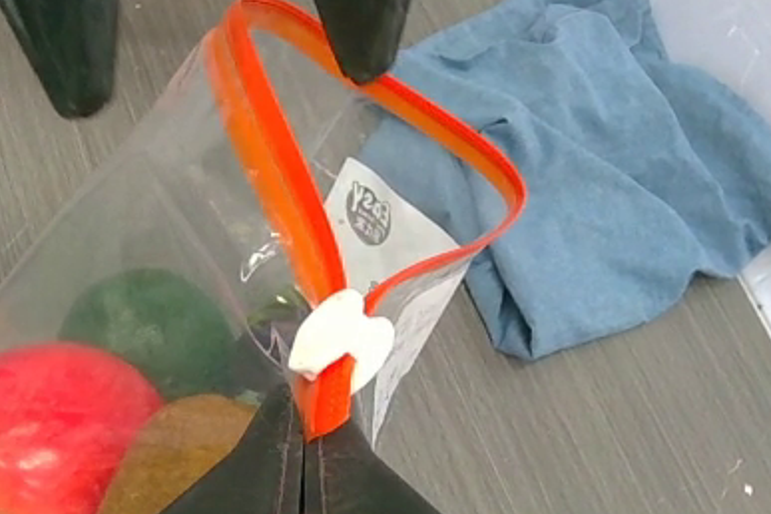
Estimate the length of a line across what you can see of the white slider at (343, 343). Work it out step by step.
Actual size ≈ 1.5 cm
Endpoints: (307, 319), (380, 368)
Apparent size = √((380 - 307)² + (368 - 319)²) = 88 px
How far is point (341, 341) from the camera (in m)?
0.120
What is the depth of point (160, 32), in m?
0.491
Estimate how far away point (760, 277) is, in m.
0.629
